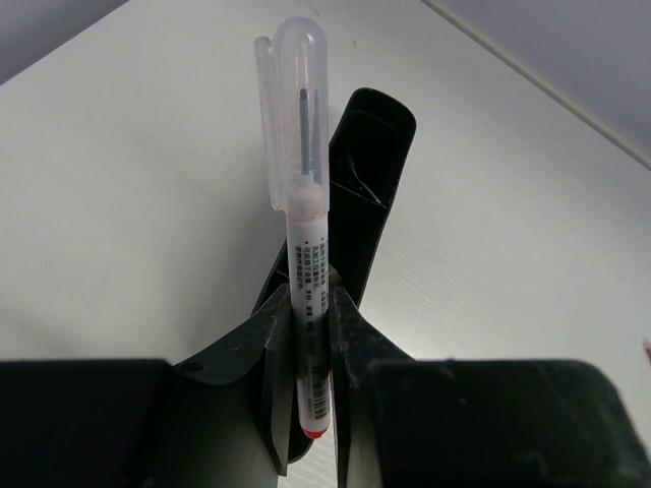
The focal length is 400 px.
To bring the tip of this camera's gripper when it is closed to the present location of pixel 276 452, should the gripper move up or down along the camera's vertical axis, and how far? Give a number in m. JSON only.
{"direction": "down", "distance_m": 0.027}

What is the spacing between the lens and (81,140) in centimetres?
30.1

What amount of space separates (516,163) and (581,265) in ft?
0.42

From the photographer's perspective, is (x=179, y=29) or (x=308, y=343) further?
(x=179, y=29)

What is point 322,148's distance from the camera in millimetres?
101

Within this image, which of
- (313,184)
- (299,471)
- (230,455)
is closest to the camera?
(230,455)

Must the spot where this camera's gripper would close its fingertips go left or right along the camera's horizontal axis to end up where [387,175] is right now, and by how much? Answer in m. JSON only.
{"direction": "right", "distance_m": 0.045}

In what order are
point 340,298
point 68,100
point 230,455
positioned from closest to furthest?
point 230,455 → point 340,298 → point 68,100

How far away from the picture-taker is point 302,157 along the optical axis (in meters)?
0.10

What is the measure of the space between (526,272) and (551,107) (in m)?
0.25

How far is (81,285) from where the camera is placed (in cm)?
26.6

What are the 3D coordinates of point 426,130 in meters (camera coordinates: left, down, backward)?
(-0.103, -0.125, -0.417)

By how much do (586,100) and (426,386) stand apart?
628 millimetres

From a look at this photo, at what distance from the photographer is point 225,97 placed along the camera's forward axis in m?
0.35

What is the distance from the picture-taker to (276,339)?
0.306 ft

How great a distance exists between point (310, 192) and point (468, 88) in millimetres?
436

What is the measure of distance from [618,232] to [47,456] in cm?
55.6

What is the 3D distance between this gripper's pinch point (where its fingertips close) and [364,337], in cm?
5.8

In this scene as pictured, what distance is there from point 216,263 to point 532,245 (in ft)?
1.02

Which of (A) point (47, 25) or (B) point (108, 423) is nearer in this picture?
(B) point (108, 423)

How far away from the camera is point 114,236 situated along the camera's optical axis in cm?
28.4

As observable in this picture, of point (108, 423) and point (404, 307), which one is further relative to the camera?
point (404, 307)

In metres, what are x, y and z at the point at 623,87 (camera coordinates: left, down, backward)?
(-0.367, -0.202, -0.491)

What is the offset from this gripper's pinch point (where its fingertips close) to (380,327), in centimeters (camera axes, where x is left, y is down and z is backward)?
(-4.8, 4.7, -17.2)

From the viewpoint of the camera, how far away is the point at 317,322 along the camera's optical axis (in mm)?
116

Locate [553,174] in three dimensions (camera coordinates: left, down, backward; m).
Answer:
(-0.260, -0.087, -0.455)

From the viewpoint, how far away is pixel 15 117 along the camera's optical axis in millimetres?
293
